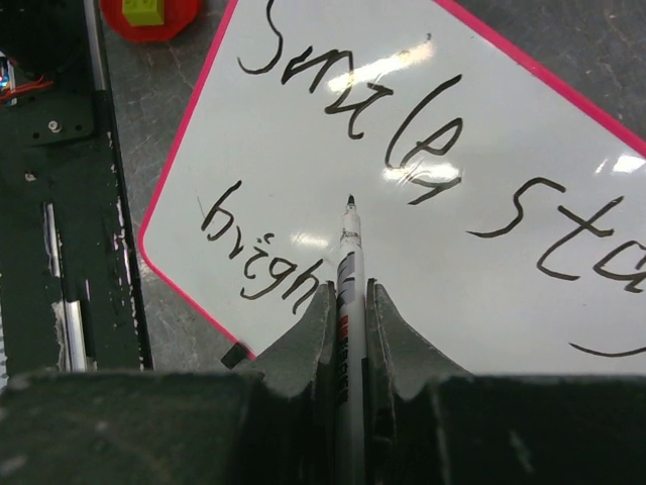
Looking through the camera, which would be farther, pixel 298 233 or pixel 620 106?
pixel 620 106

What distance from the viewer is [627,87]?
44.2 centimetres

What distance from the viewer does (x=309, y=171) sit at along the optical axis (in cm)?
29.3

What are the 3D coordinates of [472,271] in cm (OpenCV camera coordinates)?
(9.3, 1.8, 26.3)

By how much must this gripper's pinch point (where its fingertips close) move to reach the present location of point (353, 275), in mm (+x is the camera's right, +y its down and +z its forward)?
(0, -6, 0)

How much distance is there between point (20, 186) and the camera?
1.434 feet

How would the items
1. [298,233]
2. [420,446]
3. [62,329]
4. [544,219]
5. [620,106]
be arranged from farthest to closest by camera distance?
[620,106] → [62,329] → [298,233] → [544,219] → [420,446]

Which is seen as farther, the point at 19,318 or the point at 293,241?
the point at 19,318

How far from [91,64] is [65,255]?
198 millimetres

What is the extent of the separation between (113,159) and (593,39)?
52.2 centimetres

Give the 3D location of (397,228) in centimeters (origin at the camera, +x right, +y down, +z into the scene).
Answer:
(4.8, -0.9, 27.8)

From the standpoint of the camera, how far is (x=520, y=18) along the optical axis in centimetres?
46.3

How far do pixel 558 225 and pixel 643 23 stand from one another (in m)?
0.398

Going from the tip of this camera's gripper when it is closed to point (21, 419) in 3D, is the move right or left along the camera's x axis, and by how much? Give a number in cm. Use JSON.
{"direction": "left", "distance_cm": 3.3}

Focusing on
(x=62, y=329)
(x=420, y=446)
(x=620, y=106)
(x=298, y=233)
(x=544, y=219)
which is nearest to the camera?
(x=420, y=446)

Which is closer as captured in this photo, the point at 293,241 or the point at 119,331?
the point at 293,241

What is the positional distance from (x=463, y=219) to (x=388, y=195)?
49 mm

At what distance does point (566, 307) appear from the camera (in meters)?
0.244

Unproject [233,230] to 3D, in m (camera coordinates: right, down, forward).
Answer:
(-0.067, -0.009, 0.339)

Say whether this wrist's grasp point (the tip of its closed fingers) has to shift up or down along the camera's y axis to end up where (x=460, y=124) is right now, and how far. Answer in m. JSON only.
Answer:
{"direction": "up", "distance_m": 0.084}

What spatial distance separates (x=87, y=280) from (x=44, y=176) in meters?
0.112

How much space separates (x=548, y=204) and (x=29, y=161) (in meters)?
0.461

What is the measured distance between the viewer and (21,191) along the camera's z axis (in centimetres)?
43.6

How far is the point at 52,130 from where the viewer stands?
0.441 meters

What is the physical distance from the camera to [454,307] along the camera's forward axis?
27.7 centimetres

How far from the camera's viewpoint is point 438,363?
0.078 m

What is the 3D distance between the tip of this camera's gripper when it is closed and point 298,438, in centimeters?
9.9
